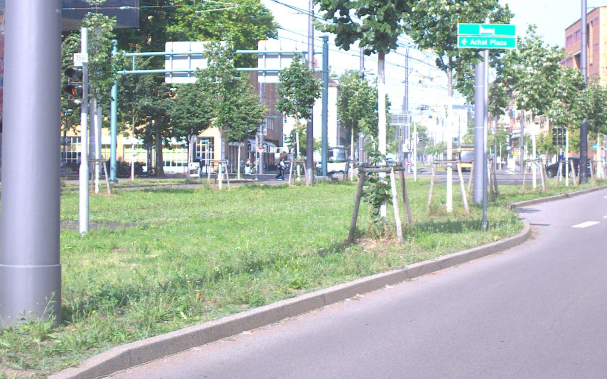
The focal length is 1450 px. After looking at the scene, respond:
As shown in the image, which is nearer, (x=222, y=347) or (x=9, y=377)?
(x=9, y=377)

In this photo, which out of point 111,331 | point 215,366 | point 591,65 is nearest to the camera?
point 215,366

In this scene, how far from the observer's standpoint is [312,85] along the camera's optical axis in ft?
222

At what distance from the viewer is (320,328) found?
12036 millimetres

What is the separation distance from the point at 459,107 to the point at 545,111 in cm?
2268

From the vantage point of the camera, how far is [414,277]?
15979 mm

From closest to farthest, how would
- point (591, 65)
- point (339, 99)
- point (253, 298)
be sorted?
point (253, 298)
point (591, 65)
point (339, 99)

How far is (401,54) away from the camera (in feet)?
65.4

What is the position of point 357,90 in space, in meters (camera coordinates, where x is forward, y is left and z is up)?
(78.57, -2.94, 5.29)

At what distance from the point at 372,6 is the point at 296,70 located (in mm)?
48536

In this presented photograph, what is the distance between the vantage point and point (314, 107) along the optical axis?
222 feet

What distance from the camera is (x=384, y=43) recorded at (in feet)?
65.5

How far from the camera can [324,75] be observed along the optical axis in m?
67.3

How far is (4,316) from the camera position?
11.6 metres

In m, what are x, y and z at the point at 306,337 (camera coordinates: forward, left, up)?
(11.51, -0.02, -1.16)

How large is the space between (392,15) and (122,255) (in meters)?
4.87

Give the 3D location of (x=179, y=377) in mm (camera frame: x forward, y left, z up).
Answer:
(9453, 805, -1210)

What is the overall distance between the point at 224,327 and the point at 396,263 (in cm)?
627

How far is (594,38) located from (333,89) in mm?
12503

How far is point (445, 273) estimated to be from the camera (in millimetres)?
17281

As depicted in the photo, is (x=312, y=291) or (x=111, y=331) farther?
(x=312, y=291)

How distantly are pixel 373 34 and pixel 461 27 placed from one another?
36.4ft

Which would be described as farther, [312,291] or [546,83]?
[546,83]
